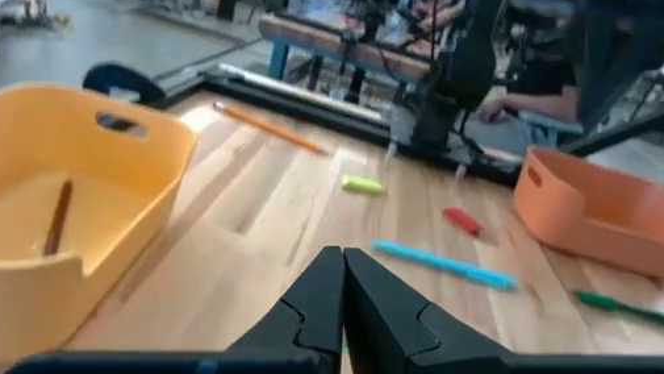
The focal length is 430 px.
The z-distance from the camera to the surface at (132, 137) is 34cm.
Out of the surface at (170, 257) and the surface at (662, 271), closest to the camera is the surface at (170, 257).
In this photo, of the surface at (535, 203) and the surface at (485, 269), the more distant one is the surface at (535, 203).
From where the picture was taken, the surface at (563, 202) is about 48cm away.
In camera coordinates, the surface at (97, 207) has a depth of 33cm.
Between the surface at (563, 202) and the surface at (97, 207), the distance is 47cm.
